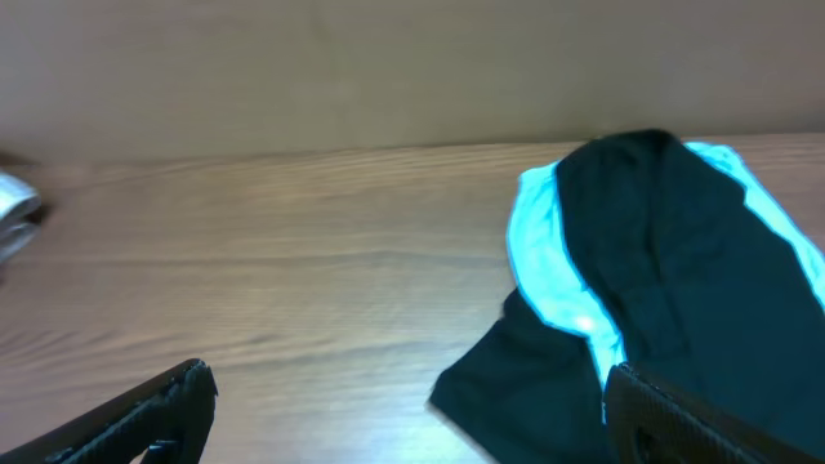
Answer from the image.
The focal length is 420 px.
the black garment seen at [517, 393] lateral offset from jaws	Right by 10 cm
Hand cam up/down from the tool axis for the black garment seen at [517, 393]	Down
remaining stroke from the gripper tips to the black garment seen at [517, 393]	21 cm
